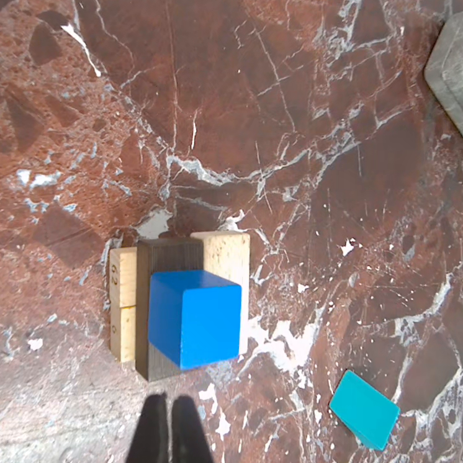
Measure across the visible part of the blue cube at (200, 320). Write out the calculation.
Actual size ≈ 4.0 cm
Opposite edges: (148, 319), (239, 321)
Apparent size = √((239 − 148)² + (321 − 319)²) = 91 px
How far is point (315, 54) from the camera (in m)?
0.281
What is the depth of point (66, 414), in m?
0.204
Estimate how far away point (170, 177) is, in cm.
22.9
